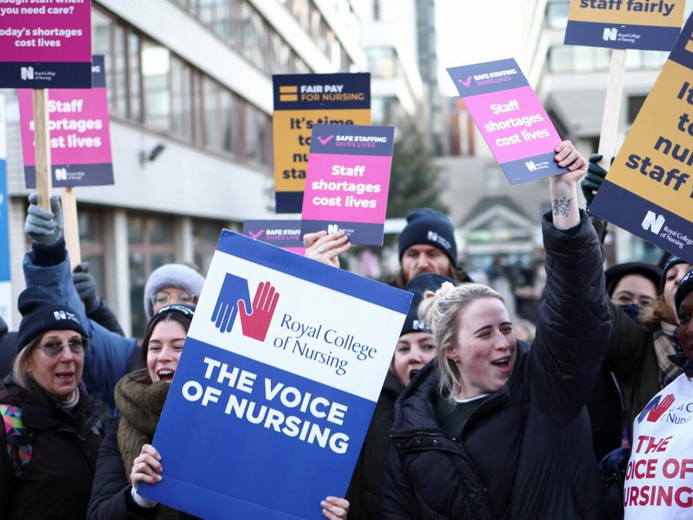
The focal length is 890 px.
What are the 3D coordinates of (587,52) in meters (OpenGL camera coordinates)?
(10.78, 9.25, -39.46)

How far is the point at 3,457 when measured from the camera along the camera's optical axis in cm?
369

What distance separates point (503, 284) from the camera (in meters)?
29.9

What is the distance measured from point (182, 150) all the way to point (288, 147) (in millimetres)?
14457

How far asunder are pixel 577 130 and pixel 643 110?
3364 cm

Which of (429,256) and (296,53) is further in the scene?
(296,53)

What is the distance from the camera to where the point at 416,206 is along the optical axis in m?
38.0

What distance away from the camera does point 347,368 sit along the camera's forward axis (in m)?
3.13

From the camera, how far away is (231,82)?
24057 millimetres

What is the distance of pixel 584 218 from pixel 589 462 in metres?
0.85

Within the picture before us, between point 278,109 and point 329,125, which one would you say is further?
point 278,109

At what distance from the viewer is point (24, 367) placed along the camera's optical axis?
3.97 meters

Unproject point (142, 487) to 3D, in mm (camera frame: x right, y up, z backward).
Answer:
(-698, -777, -3080)

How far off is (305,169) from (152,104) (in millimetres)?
13127

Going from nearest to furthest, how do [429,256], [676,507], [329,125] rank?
[676,507] < [329,125] < [429,256]

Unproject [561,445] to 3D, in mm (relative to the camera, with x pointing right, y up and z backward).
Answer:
(740, -638, -3040)

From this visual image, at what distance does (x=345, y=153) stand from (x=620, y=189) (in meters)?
1.57

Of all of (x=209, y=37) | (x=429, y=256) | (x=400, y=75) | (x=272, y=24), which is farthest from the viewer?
(x=400, y=75)

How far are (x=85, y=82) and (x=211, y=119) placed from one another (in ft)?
59.1

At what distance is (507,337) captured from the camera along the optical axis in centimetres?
331

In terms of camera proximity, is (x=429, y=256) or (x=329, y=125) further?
(x=429, y=256)

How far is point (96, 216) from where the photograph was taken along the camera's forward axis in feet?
50.9

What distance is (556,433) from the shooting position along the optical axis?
3053 millimetres
